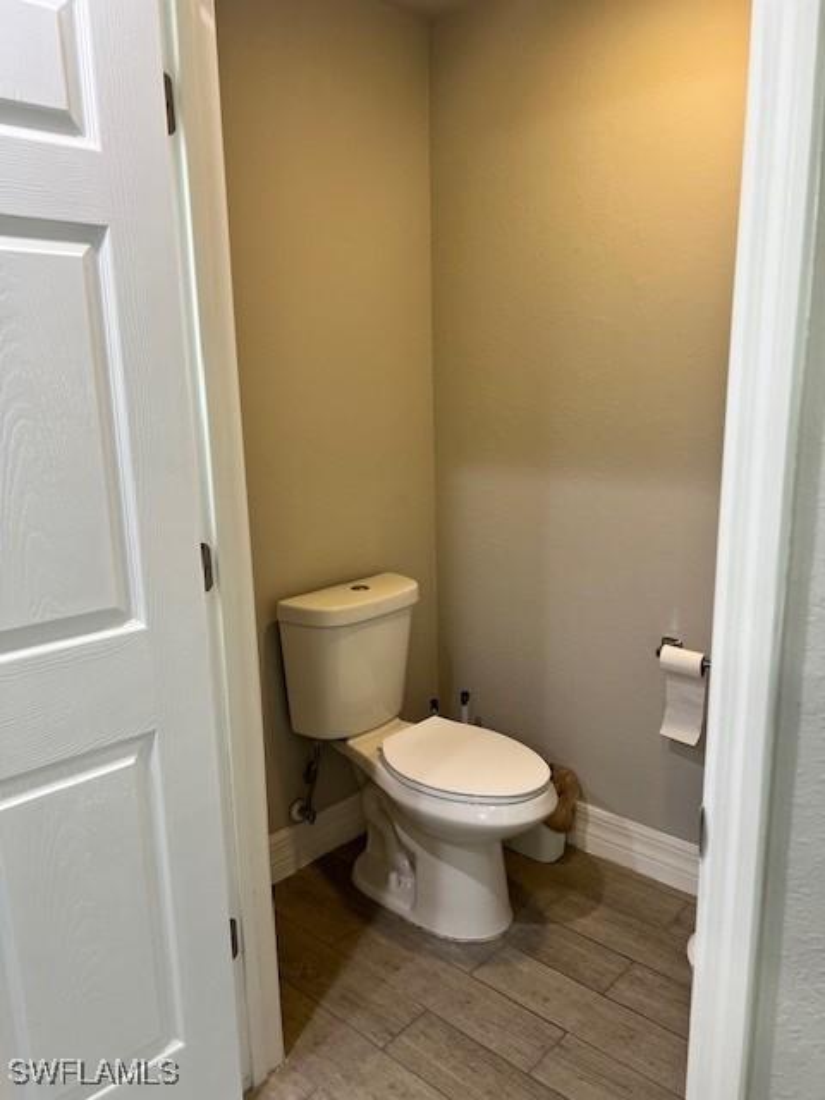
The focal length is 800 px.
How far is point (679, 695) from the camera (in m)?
2.074
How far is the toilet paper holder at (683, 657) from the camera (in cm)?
213.7
